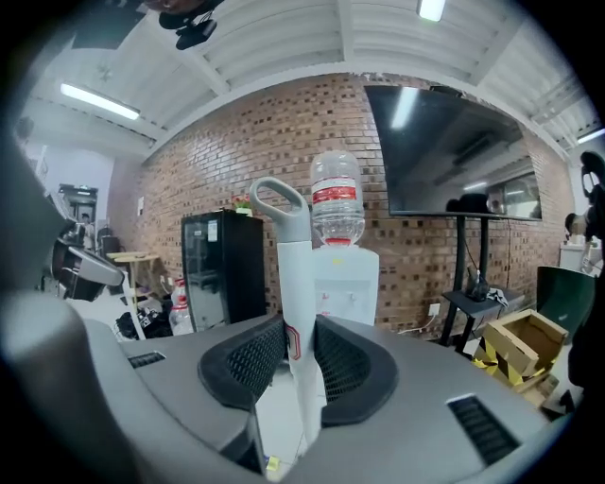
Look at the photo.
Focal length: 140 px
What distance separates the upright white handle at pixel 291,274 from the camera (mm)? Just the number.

96

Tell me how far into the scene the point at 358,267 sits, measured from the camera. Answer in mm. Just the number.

534

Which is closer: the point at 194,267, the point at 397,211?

point at 397,211

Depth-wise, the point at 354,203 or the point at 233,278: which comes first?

point at 354,203

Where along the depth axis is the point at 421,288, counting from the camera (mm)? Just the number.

829

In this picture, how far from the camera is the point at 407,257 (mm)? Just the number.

854

